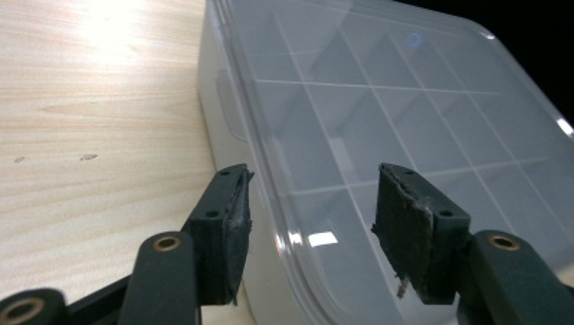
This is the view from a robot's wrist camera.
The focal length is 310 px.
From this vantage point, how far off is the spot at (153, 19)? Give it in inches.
Approximately 10.7 in.

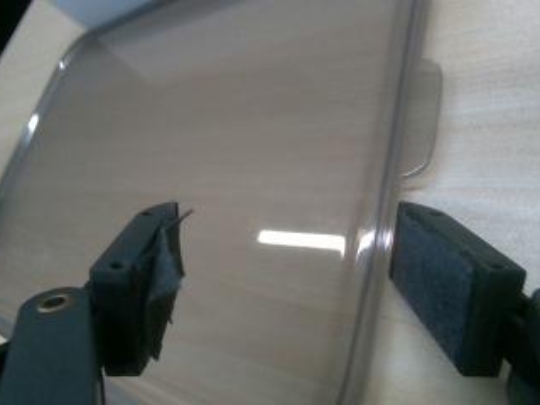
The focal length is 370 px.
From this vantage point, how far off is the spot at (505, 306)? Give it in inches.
Approximately 2.7 in.

